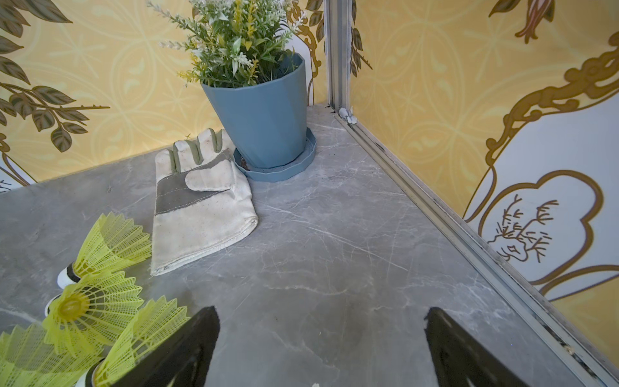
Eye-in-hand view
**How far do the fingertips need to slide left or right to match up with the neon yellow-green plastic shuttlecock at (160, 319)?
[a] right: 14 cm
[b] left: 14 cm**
b

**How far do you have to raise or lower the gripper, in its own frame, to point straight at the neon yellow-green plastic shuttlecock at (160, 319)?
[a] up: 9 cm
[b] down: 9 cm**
b

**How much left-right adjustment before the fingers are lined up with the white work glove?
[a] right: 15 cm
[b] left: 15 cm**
b

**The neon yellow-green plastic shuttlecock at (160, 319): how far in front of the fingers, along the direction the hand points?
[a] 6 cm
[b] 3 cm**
a

